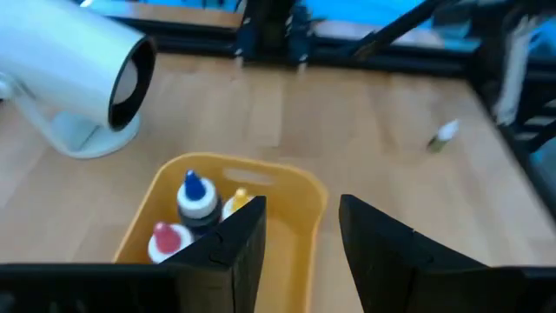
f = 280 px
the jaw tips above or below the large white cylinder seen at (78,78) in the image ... below
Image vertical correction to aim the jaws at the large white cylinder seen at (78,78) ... up
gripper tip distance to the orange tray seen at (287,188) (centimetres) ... 15.4
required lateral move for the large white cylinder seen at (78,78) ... left
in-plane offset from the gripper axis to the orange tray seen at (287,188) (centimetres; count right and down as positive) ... -0.4, 6.0
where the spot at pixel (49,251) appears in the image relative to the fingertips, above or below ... below
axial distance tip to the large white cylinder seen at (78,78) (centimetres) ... 16.0
